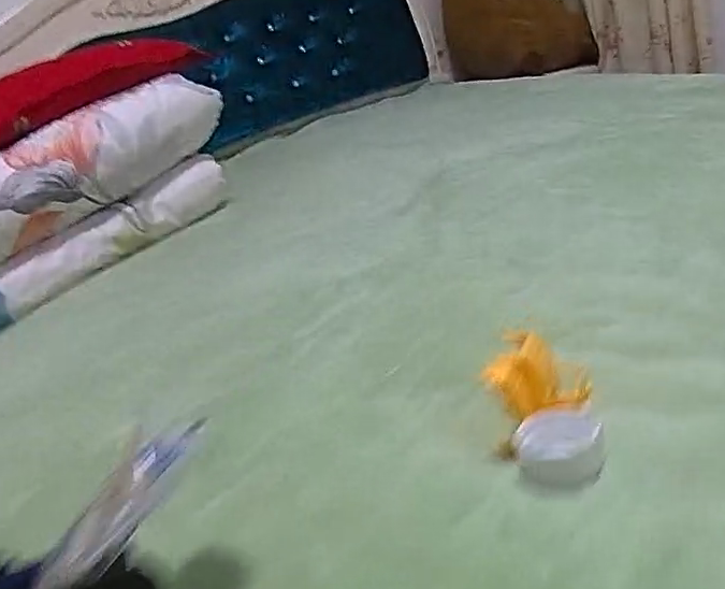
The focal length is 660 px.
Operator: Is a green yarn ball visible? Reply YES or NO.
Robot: NO.
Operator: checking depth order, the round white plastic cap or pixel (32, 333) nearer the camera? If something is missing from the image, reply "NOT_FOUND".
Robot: The round white plastic cap.
